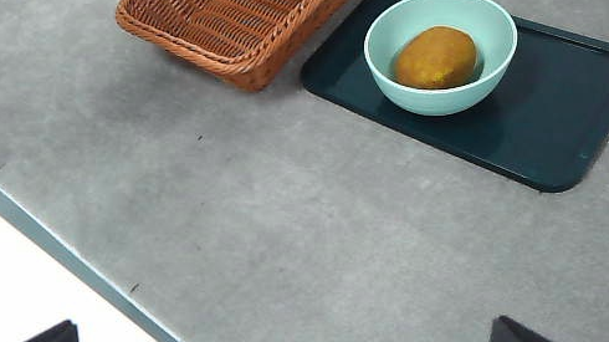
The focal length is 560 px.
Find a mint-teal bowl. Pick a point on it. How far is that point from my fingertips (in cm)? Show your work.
Where the fingertips would meet: at (289, 335), depth ~ 12.3 cm
Mint-teal bowl: at (388, 24), depth ~ 49.1 cm
Forward = object depth - fingertip depth = 49.1 - 12.3 = 36.8 cm
Right of the fingertips ~ 9.0 cm
Down from the fingertips ~ -18.4 cm
Distance = sqrt(forward**2 + right**2 + down**2) = sqrt(36.8**2 + 9.0**2 + (-18.4)**2) = 42.1 cm
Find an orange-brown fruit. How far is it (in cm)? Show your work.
Pixel: (436, 57)
Edge pixels: (397, 57), (476, 57)
Apparent size = 476 - 397 = 79 px
True size ~ 6.4 cm
Distance = focal length * true size / apparent size = 560 * 6.4 / 79 = 45.4 cm
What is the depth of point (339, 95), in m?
0.522
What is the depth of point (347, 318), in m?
0.404
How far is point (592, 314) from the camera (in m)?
0.372
